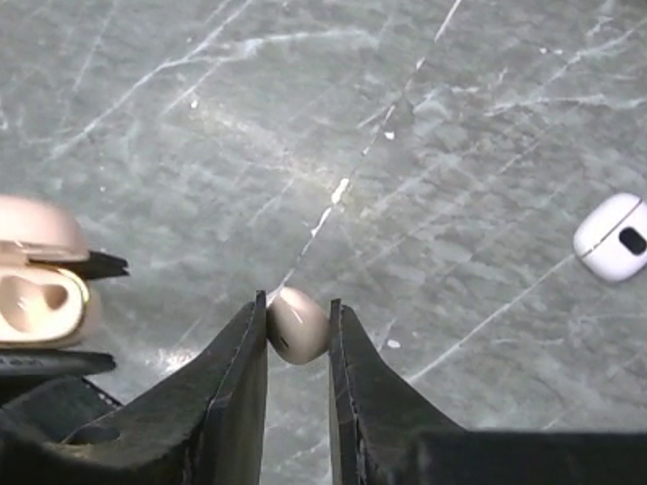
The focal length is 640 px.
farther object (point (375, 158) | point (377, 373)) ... point (375, 158)
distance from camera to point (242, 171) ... 44.9 centimeters
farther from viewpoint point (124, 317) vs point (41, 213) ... point (124, 317)
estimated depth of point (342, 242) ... 43.6 centimeters
